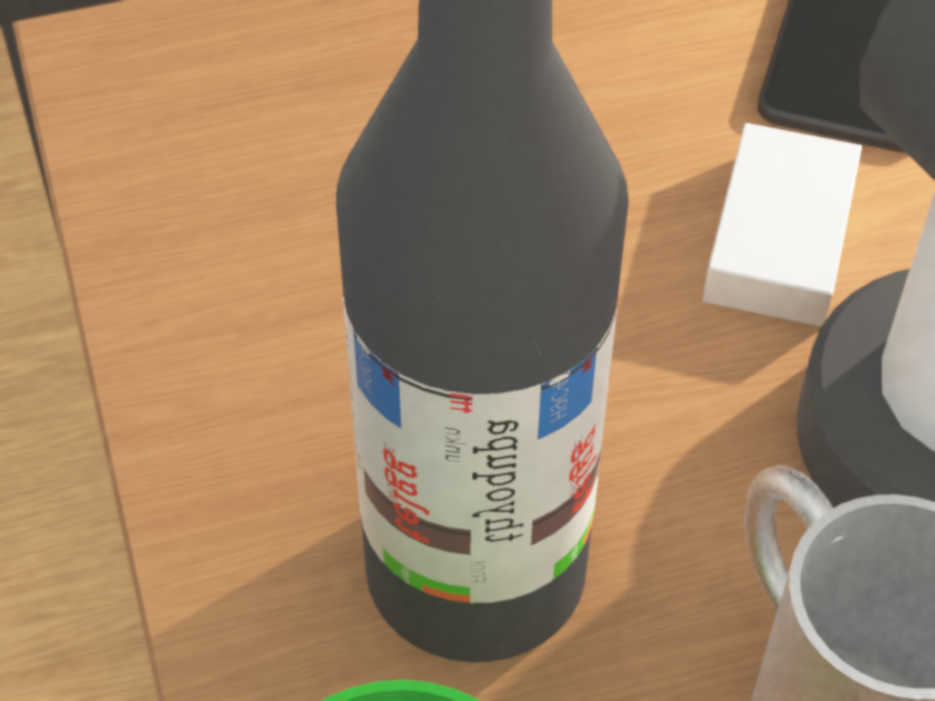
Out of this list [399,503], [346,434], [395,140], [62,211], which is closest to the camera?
[395,140]

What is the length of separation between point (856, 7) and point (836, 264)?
0.160m

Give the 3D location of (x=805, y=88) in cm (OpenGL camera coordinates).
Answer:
(14.1, 10.9, -73.5)

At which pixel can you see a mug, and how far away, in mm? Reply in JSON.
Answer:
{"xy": [845, 594], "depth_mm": 551}

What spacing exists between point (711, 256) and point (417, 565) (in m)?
0.191

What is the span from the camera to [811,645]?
0.483 metres

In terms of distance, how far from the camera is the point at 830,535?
0.514m

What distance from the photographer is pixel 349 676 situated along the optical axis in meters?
0.578

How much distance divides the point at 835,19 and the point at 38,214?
1342mm

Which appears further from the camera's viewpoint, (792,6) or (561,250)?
(792,6)

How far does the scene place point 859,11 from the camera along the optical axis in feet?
2.508

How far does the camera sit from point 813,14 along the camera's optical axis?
0.763 meters

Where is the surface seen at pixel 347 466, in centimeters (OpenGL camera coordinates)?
(-4.3, -4.2, -62.9)

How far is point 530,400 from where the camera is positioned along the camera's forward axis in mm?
468

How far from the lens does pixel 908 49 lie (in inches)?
19.57

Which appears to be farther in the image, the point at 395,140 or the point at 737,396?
the point at 737,396

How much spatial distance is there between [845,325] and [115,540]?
46.50 inches

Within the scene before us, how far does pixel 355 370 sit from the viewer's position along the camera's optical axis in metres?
0.492
